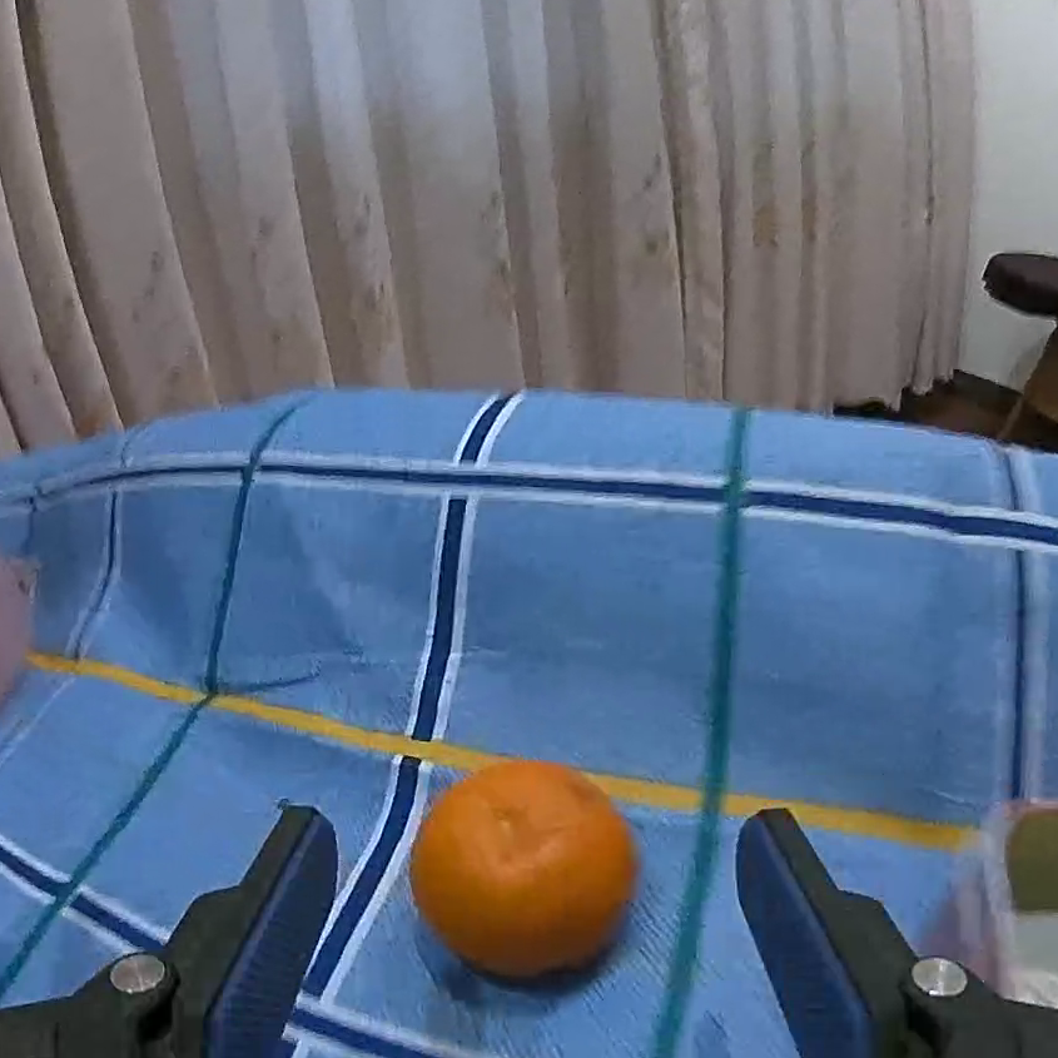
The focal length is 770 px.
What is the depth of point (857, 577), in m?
0.182
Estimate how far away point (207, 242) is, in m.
0.772
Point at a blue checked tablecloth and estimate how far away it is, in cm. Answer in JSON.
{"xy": [650, 611], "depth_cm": 19.7}
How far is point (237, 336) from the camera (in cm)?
84.8
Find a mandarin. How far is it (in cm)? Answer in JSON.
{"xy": [525, 868], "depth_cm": 14.3}
